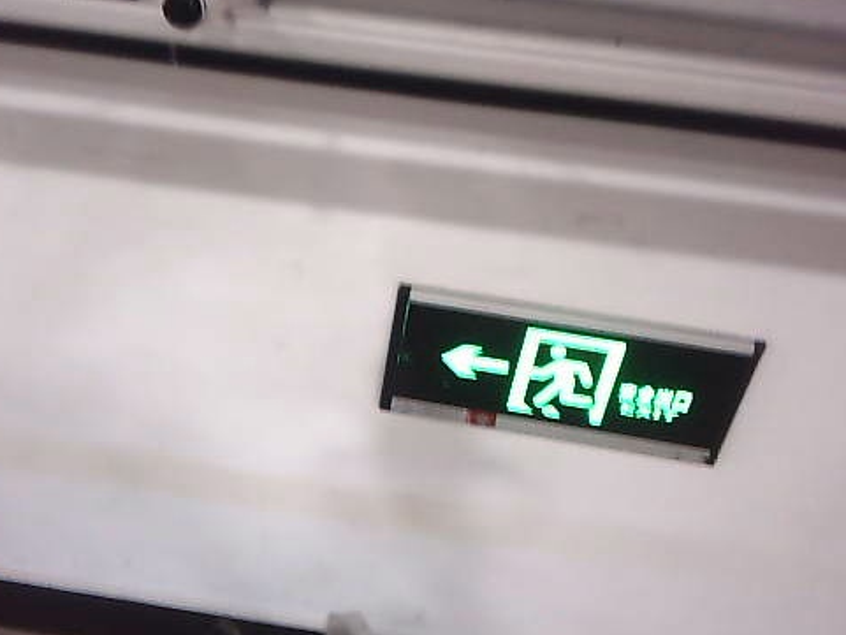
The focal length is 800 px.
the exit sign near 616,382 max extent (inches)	14.5
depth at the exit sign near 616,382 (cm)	84.4
